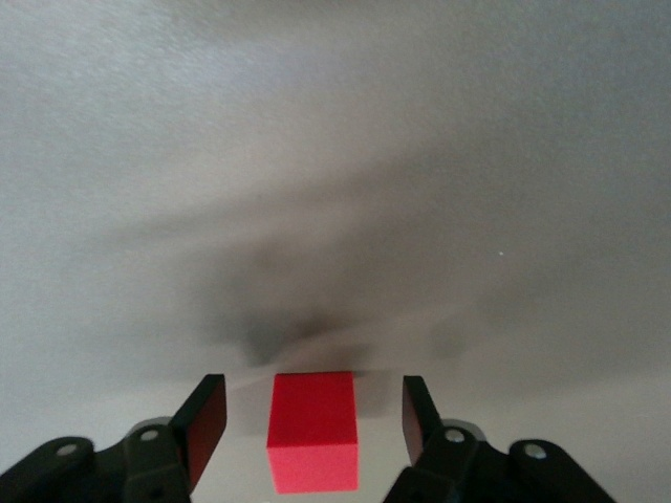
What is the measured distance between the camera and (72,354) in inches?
6.52

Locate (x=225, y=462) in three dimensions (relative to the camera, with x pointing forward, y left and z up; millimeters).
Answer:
(208, 58, -107)

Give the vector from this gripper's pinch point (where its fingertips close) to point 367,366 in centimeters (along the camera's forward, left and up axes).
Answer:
(0.9, -2.3, 1.5)

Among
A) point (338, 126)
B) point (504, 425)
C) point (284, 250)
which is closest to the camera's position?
point (338, 126)

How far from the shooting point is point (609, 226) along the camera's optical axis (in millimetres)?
138

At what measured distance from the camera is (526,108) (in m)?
0.12

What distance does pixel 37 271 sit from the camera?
14.4 cm

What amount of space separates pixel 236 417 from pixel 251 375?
3.0 cm

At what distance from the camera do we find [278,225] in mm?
135

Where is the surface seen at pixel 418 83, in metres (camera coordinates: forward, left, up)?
(0.112, -0.022, 0.048)

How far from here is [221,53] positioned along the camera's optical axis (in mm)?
107

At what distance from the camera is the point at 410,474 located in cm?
8.8

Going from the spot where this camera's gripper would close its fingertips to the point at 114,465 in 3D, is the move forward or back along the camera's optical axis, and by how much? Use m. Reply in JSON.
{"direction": "back", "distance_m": 0.059}

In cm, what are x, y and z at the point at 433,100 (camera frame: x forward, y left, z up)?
(11.5, -2.7, 4.4)

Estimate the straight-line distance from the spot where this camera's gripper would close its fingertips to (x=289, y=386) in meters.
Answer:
0.01

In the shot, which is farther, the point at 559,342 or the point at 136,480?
the point at 559,342

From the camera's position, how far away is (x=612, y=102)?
0.12 meters

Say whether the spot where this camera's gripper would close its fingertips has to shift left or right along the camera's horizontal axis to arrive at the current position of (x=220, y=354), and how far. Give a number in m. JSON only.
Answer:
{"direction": "left", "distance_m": 0.038}

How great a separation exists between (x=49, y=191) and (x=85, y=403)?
106 mm

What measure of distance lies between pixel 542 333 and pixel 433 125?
0.10 m

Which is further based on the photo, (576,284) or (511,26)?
(576,284)

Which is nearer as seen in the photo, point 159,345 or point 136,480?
point 136,480

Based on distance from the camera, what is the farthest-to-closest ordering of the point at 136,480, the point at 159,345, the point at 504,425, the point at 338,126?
the point at 504,425
the point at 159,345
the point at 338,126
the point at 136,480

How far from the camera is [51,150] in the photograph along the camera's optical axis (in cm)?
12.0

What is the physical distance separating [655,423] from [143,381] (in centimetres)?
24.4

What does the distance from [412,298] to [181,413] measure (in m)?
0.09

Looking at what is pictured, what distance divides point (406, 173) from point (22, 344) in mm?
165
